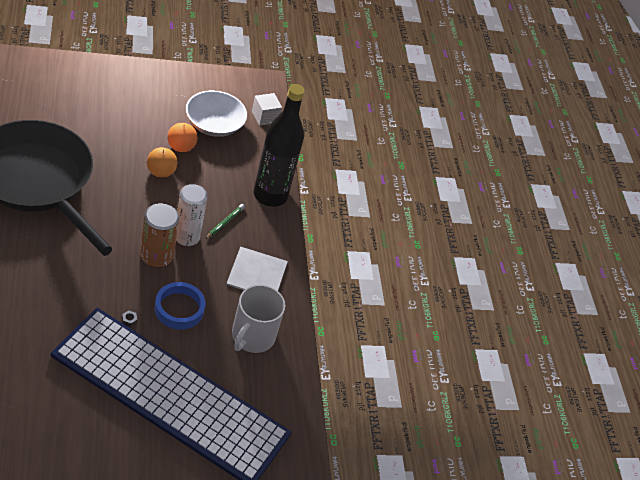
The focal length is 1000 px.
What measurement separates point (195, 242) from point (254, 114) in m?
0.422

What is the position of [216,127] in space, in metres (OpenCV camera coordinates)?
(-0.233, -0.253, 2.245)

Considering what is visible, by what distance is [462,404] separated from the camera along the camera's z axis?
116.11 inches

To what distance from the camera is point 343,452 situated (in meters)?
2.765

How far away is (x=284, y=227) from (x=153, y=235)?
12.60 inches

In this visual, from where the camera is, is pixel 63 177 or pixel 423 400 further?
pixel 423 400

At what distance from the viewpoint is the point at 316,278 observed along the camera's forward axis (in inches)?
123.74

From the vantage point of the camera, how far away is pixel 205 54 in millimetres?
3724

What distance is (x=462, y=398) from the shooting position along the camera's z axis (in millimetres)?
2963

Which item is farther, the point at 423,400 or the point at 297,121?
the point at 423,400

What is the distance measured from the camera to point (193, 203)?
1915 millimetres

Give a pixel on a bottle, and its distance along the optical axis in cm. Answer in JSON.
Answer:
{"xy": [281, 152], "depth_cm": 200.8}

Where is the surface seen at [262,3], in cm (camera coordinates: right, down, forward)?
(-23.0, -94.6, 399.5)

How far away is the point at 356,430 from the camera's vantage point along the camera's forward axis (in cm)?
281.8

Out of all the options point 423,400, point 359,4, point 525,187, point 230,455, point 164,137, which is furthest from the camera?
point 359,4

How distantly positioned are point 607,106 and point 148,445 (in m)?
2.871

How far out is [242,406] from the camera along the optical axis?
5.851 ft

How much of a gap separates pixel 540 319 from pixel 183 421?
1.762m
